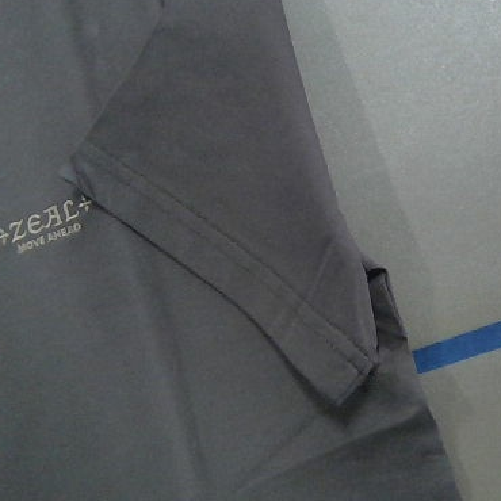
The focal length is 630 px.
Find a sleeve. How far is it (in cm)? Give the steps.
Pixel: (199, 153)
Opposite edges: (105, 209), (317, 138)
Span in pixels = √((317 − 105)² + (209 − 138)²) = 224 px
Physical span ≈ 10.5 cm
Distance from the camera = focal length × physical span ÷ span in pixels = 630 × 10.5 ÷ 224 = 29.5 cm
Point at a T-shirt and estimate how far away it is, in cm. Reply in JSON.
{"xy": [155, 363], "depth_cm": 27.9}
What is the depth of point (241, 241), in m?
0.28
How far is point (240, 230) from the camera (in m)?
0.28
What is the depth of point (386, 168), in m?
0.27
